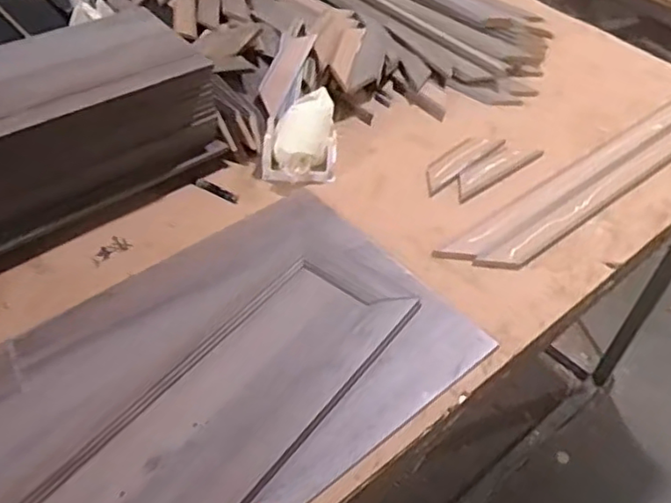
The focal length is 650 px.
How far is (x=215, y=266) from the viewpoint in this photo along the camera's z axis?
0.829 meters

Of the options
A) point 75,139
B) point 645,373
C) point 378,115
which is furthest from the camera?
point 645,373

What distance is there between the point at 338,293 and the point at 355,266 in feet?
0.168

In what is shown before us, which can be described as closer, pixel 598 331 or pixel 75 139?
pixel 75 139

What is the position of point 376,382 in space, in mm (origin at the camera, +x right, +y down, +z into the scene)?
(45, 145, 723)

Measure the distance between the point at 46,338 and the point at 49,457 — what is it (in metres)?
0.158

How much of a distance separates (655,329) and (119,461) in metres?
1.665

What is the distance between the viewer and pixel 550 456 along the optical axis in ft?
4.937

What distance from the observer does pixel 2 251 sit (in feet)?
2.565

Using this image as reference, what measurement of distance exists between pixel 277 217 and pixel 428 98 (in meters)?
0.397

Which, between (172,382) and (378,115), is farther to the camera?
(378,115)

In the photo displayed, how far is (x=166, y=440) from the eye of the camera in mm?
652

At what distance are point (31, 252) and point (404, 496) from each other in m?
1.065

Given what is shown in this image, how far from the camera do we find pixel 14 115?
73.5 cm

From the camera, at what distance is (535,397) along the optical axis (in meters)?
1.665

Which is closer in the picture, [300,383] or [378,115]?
[300,383]

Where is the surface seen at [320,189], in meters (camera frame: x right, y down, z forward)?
(-0.023, -0.092, 0.963)

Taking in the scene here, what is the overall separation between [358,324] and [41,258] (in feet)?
1.343

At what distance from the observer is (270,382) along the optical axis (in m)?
0.699

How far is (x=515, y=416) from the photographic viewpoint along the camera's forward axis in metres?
1.670

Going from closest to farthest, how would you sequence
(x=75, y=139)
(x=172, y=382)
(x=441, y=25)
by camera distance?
(x=172, y=382) < (x=75, y=139) < (x=441, y=25)

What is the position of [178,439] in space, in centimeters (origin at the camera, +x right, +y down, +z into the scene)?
(-15.8, 18.8, 65.3)

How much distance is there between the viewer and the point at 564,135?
3.523 ft
